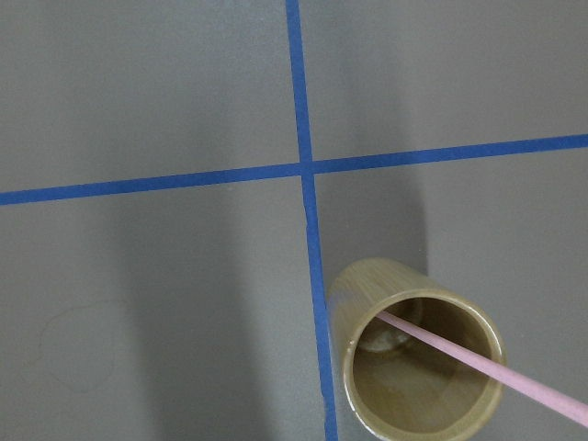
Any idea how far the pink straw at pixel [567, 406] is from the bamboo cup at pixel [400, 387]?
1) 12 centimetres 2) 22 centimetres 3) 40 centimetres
1)
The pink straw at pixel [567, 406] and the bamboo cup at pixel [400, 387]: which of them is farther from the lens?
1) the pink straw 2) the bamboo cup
2)
